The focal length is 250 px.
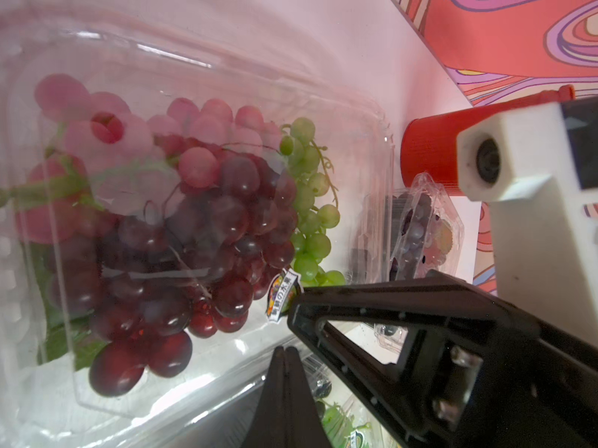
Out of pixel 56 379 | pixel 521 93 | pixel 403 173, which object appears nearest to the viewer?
pixel 56 379

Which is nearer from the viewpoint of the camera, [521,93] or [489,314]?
[489,314]

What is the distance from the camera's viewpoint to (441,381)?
0.111 meters

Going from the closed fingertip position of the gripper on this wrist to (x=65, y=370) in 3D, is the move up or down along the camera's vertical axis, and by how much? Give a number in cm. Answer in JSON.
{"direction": "down", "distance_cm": 2.7}

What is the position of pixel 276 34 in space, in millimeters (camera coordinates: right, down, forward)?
(-20, -148, 205)

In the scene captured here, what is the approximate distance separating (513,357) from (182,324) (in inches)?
5.28

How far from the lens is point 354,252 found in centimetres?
30.4

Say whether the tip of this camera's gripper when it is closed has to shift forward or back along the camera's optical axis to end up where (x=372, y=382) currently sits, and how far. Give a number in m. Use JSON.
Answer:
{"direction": "forward", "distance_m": 0.020}

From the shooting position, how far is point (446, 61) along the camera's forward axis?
0.465 metres

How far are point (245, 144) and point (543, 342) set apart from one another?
5.88 inches

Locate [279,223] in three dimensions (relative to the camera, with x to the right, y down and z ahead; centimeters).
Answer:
(-1.2, -0.1, 14.3)

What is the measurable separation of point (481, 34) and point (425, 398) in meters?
0.513

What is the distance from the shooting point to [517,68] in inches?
18.80

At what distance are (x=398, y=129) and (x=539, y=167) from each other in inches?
10.89

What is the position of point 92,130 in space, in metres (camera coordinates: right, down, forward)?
(-0.086, -0.036, 0.098)

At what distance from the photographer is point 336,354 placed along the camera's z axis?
12.1 centimetres

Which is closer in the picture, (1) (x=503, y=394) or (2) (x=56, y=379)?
(1) (x=503, y=394)

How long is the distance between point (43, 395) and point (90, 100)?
0.471 ft

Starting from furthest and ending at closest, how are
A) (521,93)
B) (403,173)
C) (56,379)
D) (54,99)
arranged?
(521,93), (403,173), (56,379), (54,99)

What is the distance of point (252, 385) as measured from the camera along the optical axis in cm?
21.4

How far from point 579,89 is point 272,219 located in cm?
72.6

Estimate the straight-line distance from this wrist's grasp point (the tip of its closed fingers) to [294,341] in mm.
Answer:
160

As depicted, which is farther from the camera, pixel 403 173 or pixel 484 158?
pixel 403 173

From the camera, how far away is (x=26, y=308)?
0.385ft

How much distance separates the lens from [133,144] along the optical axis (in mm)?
108

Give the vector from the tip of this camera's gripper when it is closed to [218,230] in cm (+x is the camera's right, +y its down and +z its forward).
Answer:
(-3.4, -4.6, 2.7)

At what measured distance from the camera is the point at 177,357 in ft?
0.383
